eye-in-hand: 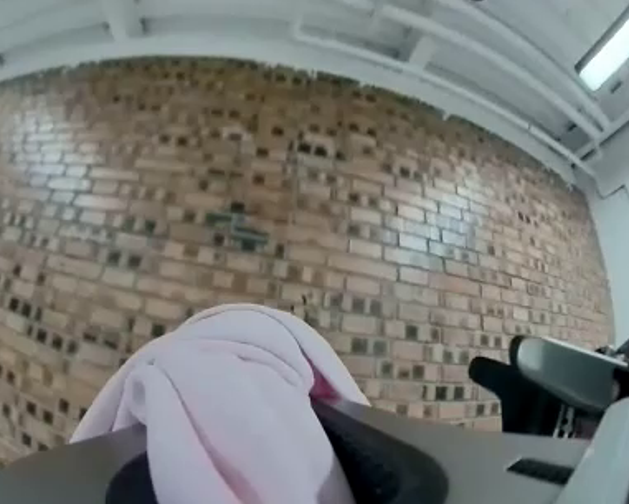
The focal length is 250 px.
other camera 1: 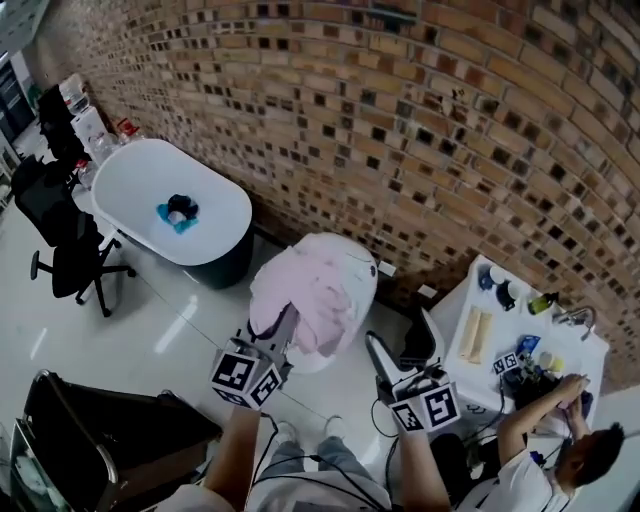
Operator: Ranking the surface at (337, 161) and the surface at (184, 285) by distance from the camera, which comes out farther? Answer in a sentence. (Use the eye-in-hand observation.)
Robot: My answer is the surface at (337, 161).
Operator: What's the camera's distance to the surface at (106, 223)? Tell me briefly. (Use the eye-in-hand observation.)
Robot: 64.4 centimeters.
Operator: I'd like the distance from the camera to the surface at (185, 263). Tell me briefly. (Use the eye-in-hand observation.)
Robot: 66.6 centimeters.
